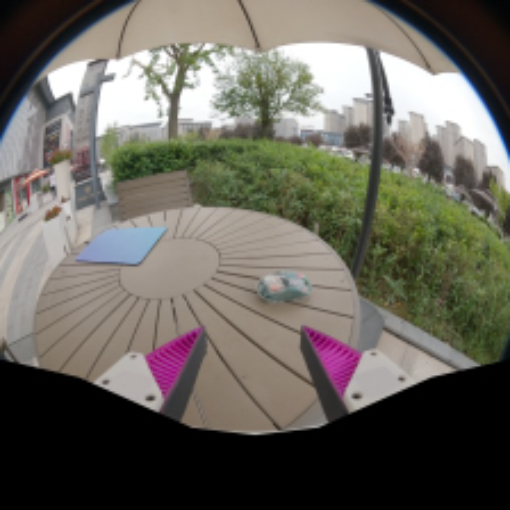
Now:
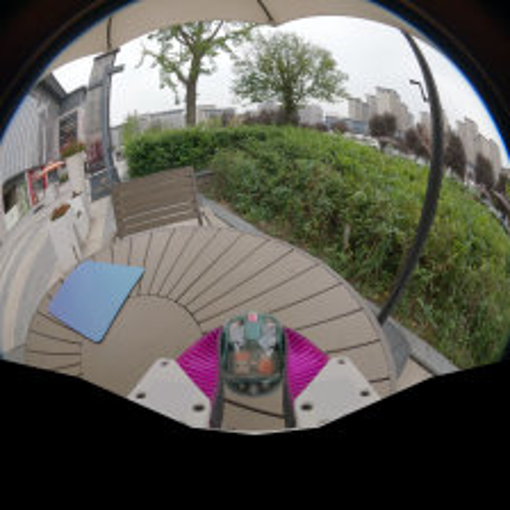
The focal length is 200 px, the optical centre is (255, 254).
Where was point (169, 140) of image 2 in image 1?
[154, 151]
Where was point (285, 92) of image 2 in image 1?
[262, 106]
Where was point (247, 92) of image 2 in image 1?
[226, 106]
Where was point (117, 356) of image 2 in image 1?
[155, 267]
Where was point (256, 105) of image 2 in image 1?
[233, 119]
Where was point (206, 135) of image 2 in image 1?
[187, 147]
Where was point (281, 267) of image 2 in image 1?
[264, 223]
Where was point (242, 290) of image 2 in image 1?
[240, 232]
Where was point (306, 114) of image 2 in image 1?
[281, 128]
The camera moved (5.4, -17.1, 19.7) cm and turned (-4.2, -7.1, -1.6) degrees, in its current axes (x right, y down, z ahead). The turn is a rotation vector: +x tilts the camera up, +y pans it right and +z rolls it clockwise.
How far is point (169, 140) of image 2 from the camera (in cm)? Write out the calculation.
In image 1: (154, 151)
Lens distortion: too large to triangulate
Depth by eye ≈ 271.0 cm
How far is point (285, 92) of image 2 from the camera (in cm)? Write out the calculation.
In image 1: (262, 106)
Lens distortion: too large to triangulate
Depth by eye ≈ 469.6 cm
